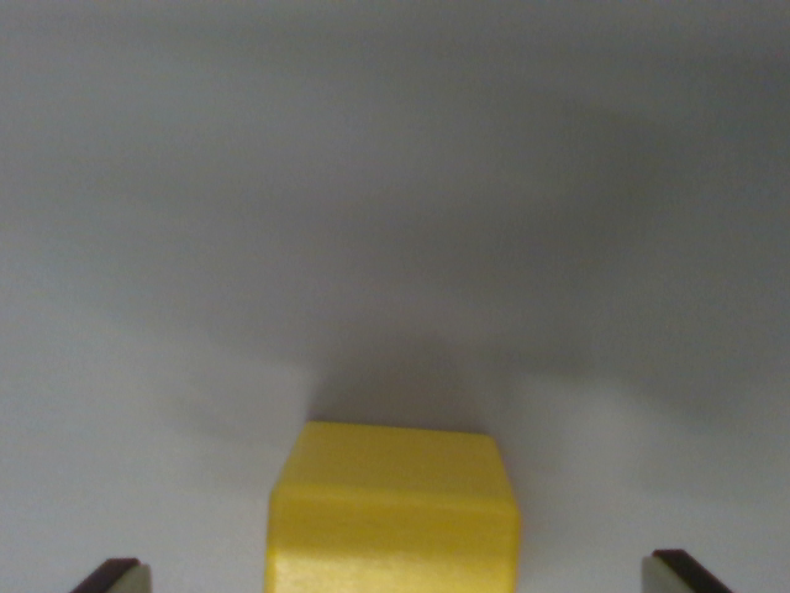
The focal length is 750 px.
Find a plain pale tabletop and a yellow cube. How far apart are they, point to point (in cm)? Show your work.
Plain pale tabletop: pixel (395, 148), depth ≈ 16.2 cm
Yellow cube: pixel (393, 512), depth ≈ 12.9 cm
Gap across the image ≈ 6.9 cm
Depth gap = 16.2 - 12.9 = 3.3 cm
Straight-line distance = √(gap across the image² + depth gap²) = √(6.9² + 3.3²) = 7.6 cm
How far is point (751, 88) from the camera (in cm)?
15.9
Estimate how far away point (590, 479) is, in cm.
17.1
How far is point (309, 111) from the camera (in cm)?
16.1
